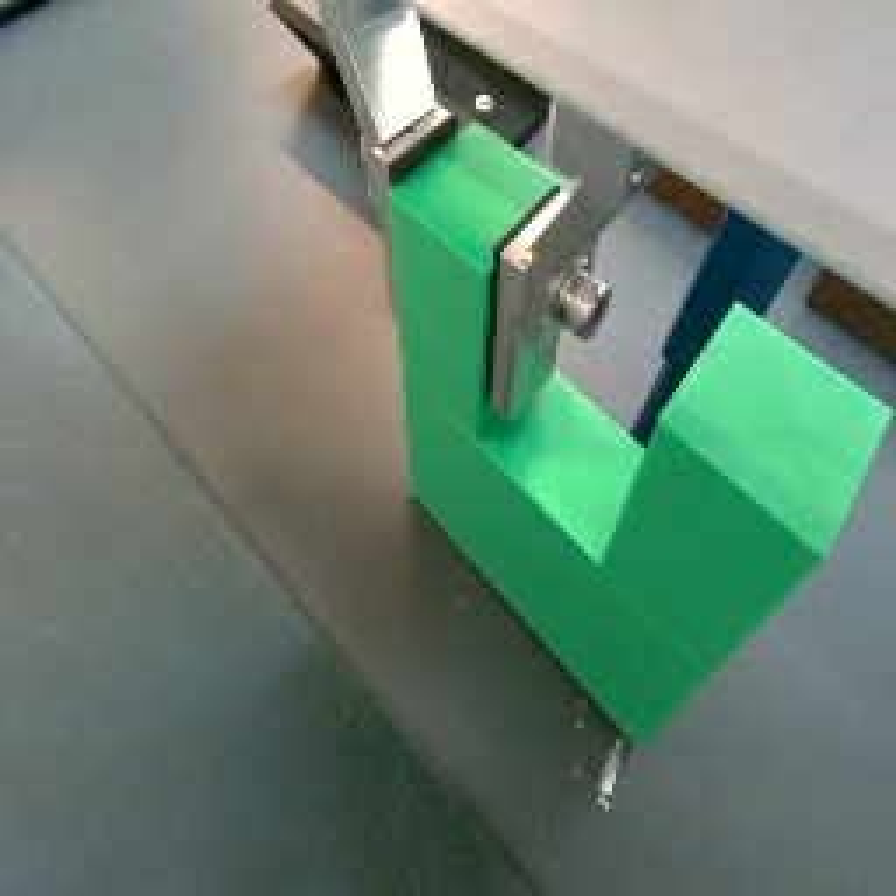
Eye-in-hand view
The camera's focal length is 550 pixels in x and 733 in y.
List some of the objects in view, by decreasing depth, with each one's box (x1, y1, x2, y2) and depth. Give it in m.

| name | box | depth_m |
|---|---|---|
| brown wooden block | [648, 168, 724, 234] | 0.271 |
| brown wooden block | [805, 270, 896, 364] | 0.239 |
| blue plastic part | [634, 210, 798, 444] | 0.141 |

